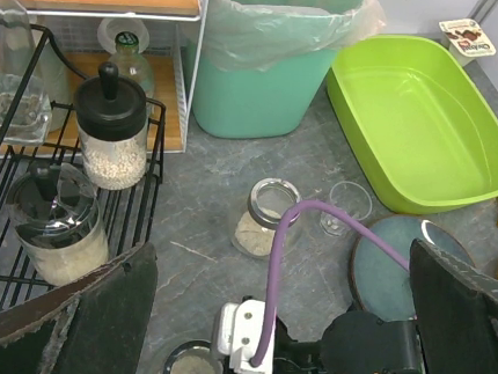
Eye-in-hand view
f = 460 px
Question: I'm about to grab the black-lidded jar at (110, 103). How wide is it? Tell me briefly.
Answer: Just about 5.8 cm.

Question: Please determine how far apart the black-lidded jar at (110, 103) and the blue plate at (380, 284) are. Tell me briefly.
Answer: ~44.9 cm

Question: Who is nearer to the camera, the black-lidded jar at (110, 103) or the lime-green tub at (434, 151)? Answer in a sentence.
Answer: The black-lidded jar is the nearer one.

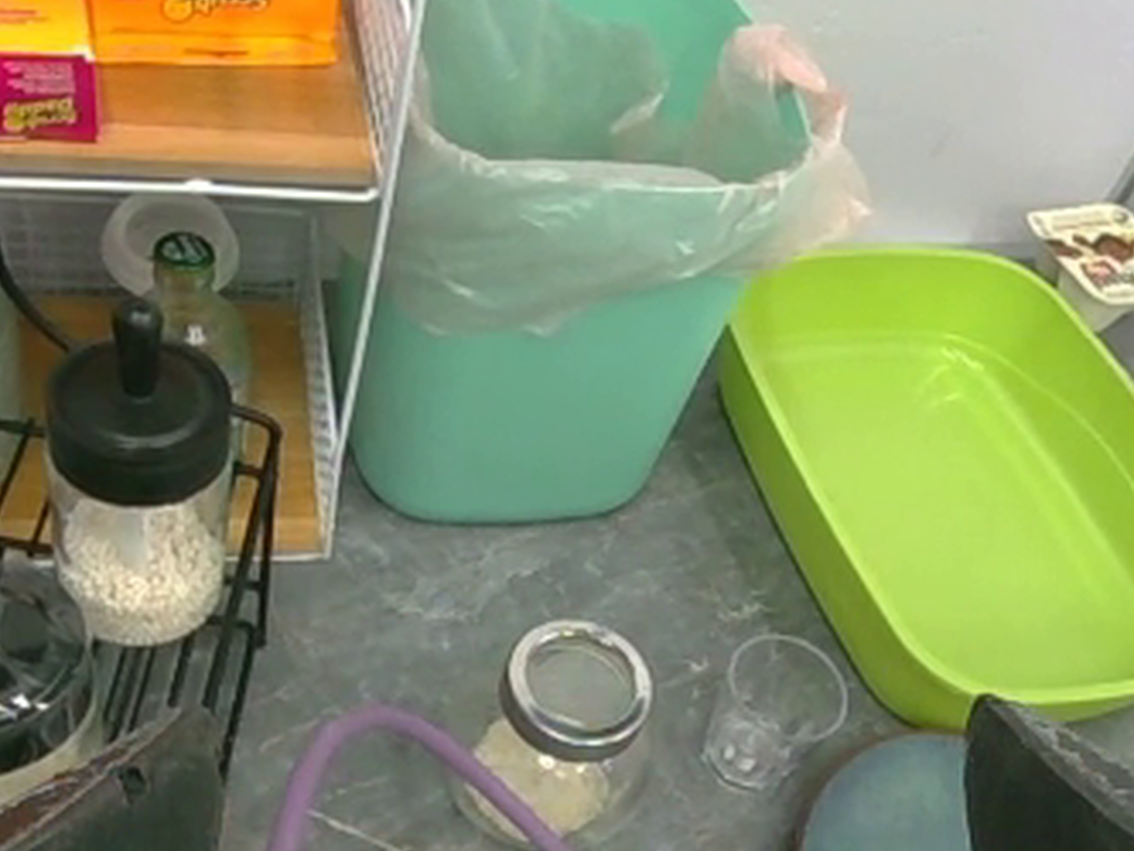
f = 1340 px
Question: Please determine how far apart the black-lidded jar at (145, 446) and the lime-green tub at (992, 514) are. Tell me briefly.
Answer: ~61.2 cm

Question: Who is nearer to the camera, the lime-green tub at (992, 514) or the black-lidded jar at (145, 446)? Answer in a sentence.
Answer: The black-lidded jar is the nearer one.

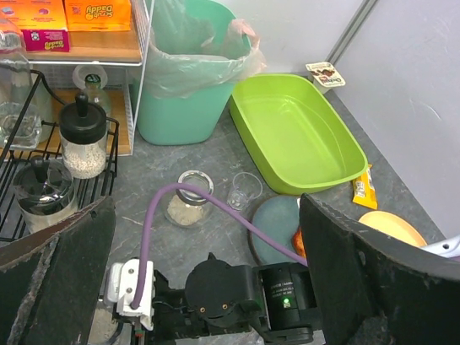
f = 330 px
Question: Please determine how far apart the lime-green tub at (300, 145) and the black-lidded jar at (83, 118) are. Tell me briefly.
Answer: ~60.9 cm

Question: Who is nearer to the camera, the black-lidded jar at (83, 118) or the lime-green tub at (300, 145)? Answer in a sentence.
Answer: The black-lidded jar is the nearer one.

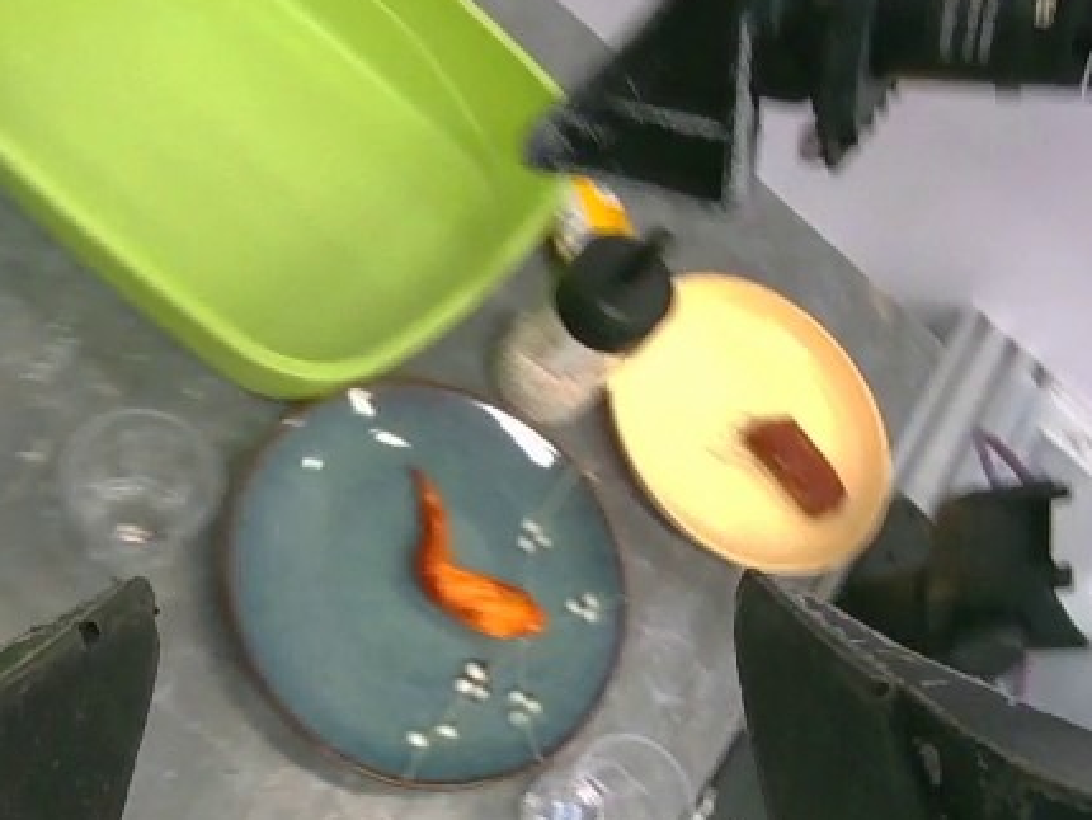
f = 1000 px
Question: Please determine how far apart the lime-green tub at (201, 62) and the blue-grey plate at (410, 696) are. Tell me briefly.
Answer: ~39.8 cm

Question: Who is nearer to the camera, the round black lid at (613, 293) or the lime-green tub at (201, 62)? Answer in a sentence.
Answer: The round black lid is the nearer one.

